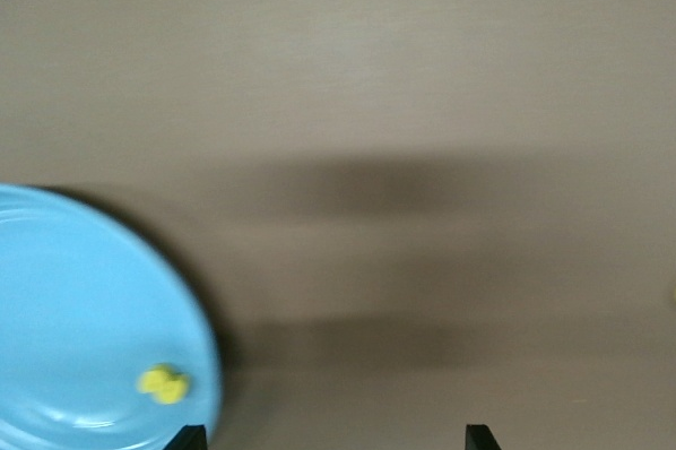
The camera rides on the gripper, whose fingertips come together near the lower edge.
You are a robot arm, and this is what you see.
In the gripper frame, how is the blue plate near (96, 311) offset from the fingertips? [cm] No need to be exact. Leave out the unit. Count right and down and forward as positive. [-14, -3, 8]
